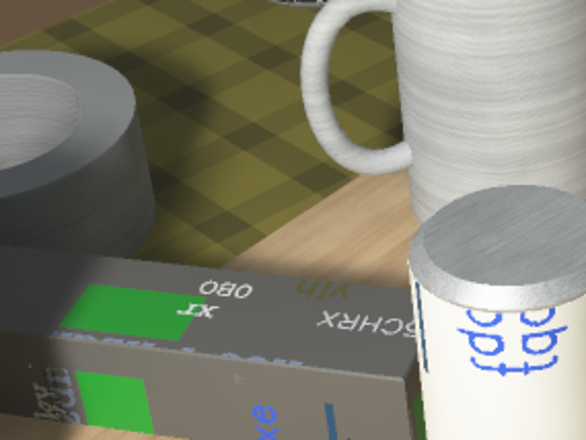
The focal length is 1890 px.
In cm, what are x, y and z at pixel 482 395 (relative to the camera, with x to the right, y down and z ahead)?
(4.6, 4.3, 46.0)

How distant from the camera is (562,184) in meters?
0.681

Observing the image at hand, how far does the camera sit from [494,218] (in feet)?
1.540

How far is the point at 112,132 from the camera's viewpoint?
0.706m

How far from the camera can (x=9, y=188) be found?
2.235 feet

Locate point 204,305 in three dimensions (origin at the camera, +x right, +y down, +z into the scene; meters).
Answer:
(-0.029, 0.028, 0.623)

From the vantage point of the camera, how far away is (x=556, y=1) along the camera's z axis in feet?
2.106

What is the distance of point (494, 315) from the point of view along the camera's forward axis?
1.460 feet

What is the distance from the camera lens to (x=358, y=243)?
2.330 ft

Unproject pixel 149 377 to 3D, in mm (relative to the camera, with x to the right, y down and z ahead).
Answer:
(-46, 51, 614)

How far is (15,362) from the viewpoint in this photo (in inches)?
24.87

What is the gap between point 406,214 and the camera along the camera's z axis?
723 millimetres
